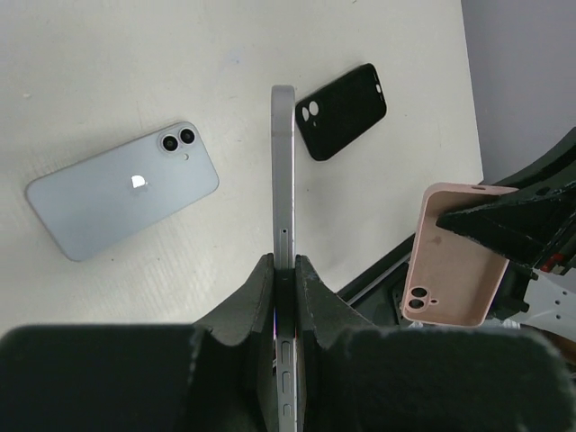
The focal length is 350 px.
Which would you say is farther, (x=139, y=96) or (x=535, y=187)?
(x=139, y=96)

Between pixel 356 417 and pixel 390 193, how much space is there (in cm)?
51.6

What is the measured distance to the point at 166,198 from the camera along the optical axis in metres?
0.317

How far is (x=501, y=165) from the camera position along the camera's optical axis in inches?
28.53

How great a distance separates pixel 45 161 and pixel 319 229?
290 mm

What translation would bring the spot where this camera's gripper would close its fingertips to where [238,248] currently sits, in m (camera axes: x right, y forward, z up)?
(-0.053, 0.222, -0.011)

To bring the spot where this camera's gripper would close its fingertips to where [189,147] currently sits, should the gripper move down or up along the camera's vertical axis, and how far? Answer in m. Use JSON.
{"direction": "up", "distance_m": 0.086}

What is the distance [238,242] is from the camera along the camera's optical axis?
37.1cm

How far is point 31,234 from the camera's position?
0.261 m

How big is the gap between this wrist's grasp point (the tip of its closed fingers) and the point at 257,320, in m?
0.069

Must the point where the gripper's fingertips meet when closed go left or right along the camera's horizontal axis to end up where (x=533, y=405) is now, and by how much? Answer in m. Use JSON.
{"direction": "right", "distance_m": 0.022}

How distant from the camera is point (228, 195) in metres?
0.360

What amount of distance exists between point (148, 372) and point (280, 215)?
89mm

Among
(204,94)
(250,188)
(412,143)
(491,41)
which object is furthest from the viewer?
(491,41)

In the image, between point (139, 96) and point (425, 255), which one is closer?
point (139, 96)

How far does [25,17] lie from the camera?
0.250m

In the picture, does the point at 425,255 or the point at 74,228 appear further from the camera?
the point at 425,255

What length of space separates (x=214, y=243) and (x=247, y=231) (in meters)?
0.040

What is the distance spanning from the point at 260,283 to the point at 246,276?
27.9cm

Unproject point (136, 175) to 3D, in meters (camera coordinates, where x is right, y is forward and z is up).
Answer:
(-0.131, 0.300, 0.040)

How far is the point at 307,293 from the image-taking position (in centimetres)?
9.9

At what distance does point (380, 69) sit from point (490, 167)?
0.403 metres

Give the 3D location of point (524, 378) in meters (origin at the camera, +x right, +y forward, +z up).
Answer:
(0.021, 0.031, -0.014)

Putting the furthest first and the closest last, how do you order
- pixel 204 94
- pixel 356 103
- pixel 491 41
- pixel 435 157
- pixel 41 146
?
pixel 491 41 > pixel 435 157 > pixel 356 103 > pixel 204 94 > pixel 41 146

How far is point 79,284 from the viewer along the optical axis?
0.929 ft

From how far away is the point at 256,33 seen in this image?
0.367 m

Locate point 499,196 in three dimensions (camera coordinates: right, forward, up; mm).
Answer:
(169, 283, 20)
